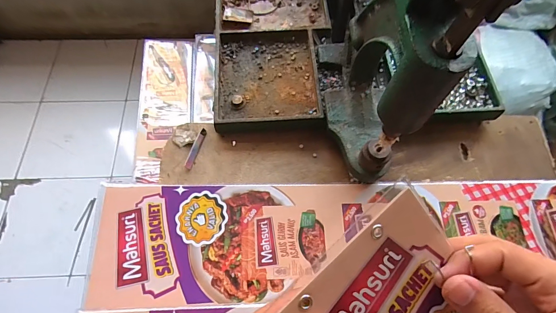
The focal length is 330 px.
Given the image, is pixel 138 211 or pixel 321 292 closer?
pixel 321 292

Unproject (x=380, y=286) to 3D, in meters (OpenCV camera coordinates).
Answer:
(0.064, 0.081, 0.203)

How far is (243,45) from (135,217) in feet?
0.864

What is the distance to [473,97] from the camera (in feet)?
1.372

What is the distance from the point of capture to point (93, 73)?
4.536 feet

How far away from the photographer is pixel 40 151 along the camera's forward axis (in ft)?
4.070

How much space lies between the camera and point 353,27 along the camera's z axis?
37.4cm

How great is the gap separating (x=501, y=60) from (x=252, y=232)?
3.583 feet

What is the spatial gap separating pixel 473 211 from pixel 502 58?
3.024 feet

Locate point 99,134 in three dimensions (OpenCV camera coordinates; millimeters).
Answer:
(-707, -87, 1286)

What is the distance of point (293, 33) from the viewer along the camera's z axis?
45.3 centimetres

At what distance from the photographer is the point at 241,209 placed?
1.181 ft

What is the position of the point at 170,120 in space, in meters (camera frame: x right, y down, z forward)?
(-0.291, -0.097, 0.885)

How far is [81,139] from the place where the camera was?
1.272m

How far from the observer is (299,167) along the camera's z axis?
0.390m

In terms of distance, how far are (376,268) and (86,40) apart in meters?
1.723

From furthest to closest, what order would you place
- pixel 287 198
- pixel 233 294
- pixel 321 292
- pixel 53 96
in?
pixel 53 96
pixel 287 198
pixel 233 294
pixel 321 292

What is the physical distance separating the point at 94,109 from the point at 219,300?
124.3 centimetres

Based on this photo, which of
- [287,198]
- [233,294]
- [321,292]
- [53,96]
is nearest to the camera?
[321,292]

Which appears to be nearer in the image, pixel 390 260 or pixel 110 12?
pixel 390 260

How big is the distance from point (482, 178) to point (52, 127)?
1.434 meters

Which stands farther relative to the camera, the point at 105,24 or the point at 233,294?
the point at 105,24

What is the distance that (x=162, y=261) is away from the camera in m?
0.336
